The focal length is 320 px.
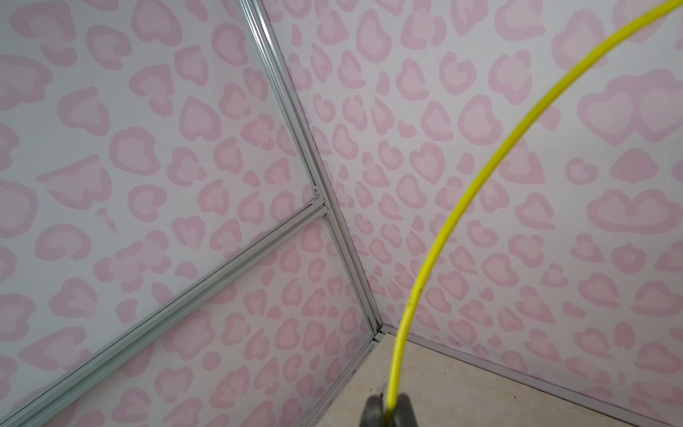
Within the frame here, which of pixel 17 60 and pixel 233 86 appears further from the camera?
pixel 233 86

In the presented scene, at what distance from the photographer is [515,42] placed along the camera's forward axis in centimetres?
40.8

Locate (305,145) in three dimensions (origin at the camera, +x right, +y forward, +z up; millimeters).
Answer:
(-74, 759, 142)

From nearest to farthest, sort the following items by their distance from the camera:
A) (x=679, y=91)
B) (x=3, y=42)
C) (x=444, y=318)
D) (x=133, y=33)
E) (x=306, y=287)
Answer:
(x=679, y=91)
(x=3, y=42)
(x=133, y=33)
(x=444, y=318)
(x=306, y=287)

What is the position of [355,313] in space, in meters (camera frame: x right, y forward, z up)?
(0.047, 0.922, -0.271)

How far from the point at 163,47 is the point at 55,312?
421mm

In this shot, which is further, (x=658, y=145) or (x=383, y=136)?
(x=383, y=136)

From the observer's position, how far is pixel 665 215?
0.362m

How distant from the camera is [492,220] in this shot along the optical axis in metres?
0.540

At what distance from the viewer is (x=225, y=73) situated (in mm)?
670

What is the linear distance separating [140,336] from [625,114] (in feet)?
2.477

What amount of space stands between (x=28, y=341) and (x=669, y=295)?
0.908 metres

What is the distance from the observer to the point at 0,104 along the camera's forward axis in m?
0.495

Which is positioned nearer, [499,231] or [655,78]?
[655,78]

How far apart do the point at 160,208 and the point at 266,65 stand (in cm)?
33.5

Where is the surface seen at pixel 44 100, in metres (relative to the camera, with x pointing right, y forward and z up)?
(-0.406, 0.520, 0.145)

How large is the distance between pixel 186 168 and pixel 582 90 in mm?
635

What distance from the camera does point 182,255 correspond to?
2.084 ft

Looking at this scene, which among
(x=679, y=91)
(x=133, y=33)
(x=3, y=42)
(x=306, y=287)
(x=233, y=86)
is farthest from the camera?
(x=306, y=287)

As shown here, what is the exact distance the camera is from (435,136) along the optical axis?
1.804 ft

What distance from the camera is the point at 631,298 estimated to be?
42.9 cm

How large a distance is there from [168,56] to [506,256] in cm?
67.5

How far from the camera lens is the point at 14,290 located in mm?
504
